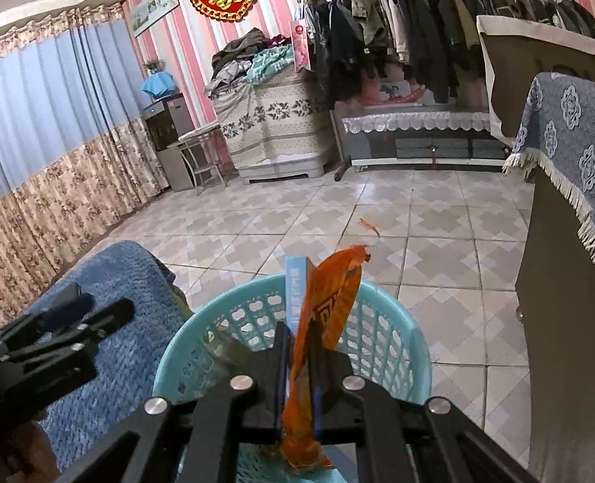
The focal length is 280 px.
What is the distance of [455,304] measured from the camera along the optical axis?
30.97 inches

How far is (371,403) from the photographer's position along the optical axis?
6.5 centimetres

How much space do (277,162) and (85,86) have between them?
220.6 centimetres

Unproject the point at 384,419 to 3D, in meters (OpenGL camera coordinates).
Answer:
(0.022, -0.045, -0.058)

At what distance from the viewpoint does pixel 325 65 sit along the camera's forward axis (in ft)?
4.68

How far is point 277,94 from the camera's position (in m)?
1.73

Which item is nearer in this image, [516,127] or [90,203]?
[516,127]

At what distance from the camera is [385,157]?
179.9 centimetres

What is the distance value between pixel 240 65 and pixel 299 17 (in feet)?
1.84

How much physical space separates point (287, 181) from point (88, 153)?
6.623 ft

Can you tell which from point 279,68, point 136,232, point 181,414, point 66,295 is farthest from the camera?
point 136,232

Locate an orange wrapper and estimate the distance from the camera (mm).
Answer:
[331, 303], 128 mm

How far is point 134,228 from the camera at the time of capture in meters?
2.25

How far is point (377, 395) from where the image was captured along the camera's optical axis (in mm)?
69

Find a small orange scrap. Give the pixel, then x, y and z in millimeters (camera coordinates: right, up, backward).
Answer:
(370, 225), at (338, 78, -1276)

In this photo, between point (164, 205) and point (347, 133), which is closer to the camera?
point (347, 133)

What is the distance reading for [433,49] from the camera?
1.14 meters

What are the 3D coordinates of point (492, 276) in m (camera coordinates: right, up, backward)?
(0.704, -0.118, -0.823)

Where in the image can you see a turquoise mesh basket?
(413, 335)

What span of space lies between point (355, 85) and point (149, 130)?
2.21 meters

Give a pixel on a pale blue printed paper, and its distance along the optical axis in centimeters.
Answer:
(295, 276), 12.5 centimeters
